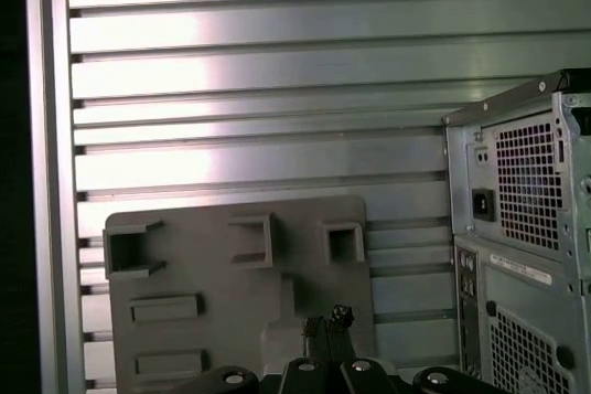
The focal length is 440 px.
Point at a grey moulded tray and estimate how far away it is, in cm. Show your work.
Position in the image: (216, 286)
Edges: (112, 312), (370, 287)
Span in the image = sqrt((370 - 112)^2 + (312 - 287)^2) = 259 px
True span: about 21.7 cm
Depth = focal length * true span / span in the image = 440 * 21.7 / 259 = 36.9 cm
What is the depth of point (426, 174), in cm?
37.9
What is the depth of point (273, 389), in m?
0.11
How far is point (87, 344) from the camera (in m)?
0.37
